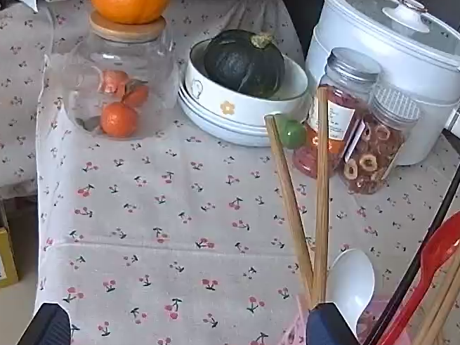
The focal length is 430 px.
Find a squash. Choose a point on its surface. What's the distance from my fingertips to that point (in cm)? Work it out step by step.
Where the fingertips would meet: pixel (190, 312), depth ≈ 13.1 cm
Squash: pixel (240, 60), depth ≈ 47.3 cm
Forward = object depth - fingertip depth = 47.3 - 13.1 = 34.2 cm
Right of the fingertips ≈ 5.7 cm
Down from the fingertips ≈ -19.4 cm
Straight-line distance = √(forward² + right² + down²) = √(34.2² + 5.7² + (-19.4)²) = 39.7 cm
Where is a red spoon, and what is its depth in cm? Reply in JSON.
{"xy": [439, 247], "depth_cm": 23.4}
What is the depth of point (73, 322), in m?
0.317
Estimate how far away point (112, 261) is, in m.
0.364
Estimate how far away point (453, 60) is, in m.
0.407
